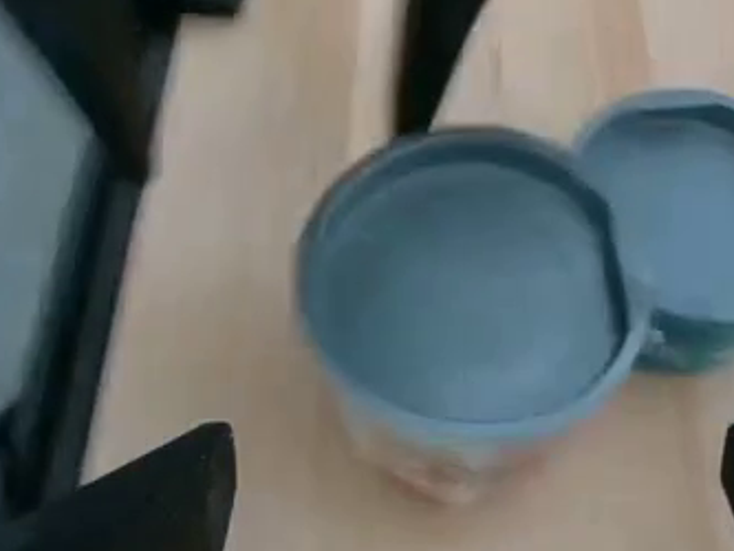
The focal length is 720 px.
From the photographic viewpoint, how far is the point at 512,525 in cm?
15.9

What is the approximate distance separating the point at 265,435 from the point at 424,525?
4.4 centimetres

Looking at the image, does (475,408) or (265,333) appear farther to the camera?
(265,333)

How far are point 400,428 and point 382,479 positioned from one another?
0.05 metres

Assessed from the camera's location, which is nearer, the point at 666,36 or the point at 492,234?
the point at 492,234

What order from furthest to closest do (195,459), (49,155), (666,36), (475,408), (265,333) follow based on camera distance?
(49,155), (666,36), (265,333), (475,408), (195,459)

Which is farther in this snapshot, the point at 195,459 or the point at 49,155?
the point at 49,155

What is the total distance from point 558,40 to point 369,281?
13.6 centimetres

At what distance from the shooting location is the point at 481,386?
12.4 cm

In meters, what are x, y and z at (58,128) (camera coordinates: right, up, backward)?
(-0.527, 0.250, -1.288)

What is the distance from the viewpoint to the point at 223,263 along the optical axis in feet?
0.65

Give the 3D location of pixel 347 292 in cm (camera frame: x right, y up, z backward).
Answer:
(-0.3, -0.3, -13.3)

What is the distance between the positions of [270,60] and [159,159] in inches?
1.88

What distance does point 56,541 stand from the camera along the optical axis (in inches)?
2.67

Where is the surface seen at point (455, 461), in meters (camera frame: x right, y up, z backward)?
(0.016, -0.034, -0.126)

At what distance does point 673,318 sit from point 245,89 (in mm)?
144

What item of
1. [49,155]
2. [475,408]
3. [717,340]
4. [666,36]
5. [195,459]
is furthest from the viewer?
[49,155]

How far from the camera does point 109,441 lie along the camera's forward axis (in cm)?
17.4

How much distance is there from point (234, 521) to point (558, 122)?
144 mm

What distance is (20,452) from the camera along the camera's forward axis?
173 millimetres

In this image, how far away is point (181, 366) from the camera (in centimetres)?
18.3

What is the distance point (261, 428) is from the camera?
173mm

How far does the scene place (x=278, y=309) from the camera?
189 mm
